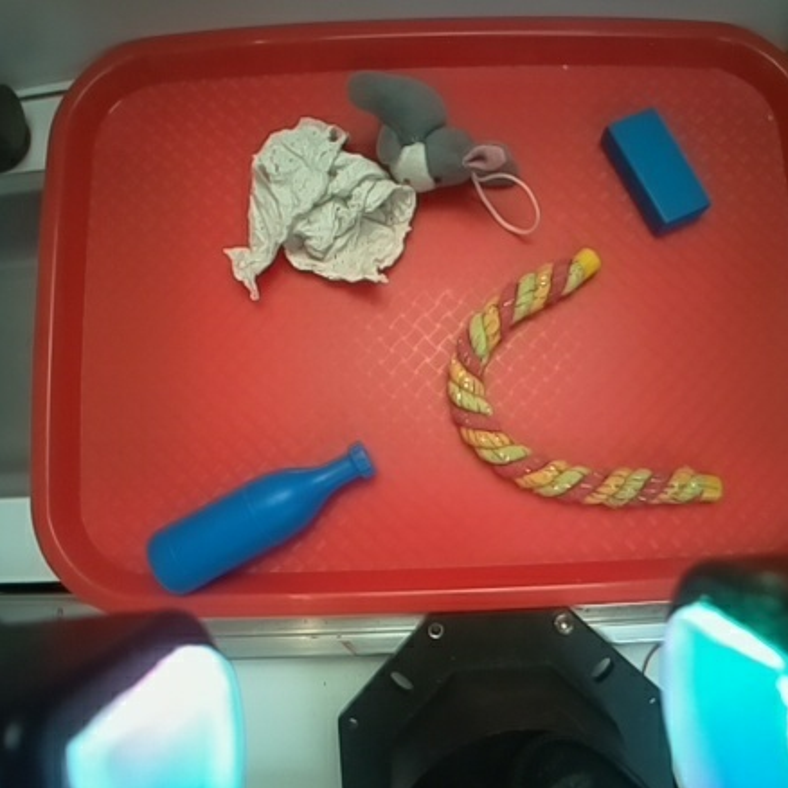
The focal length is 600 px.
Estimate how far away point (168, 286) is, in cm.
30.7
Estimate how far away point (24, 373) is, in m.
0.303
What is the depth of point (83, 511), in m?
0.294
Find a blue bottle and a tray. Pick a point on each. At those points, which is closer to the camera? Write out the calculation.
Blue bottle: pixel (263, 513), depth ~ 26.1 cm
Tray: pixel (704, 355), depth ~ 30.7 cm
Comparison: 26.1 < 30.7
Closer: blue bottle
